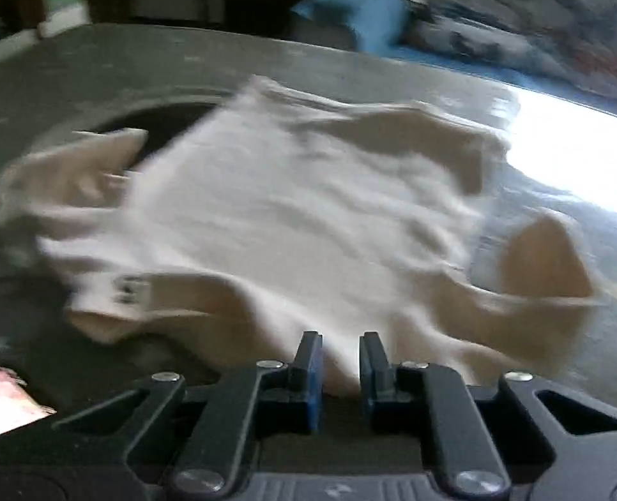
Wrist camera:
The range from the camera to the surface at x=166, y=59 is 624 mm.
Relative to the camera, the surface at x=280, y=261 sits at a depth of 306 mm.
The camera sees the surface at x=326, y=127 at a depth of 433 mm.
The z-distance from the camera to the surface at x=281, y=253 is 312 mm.
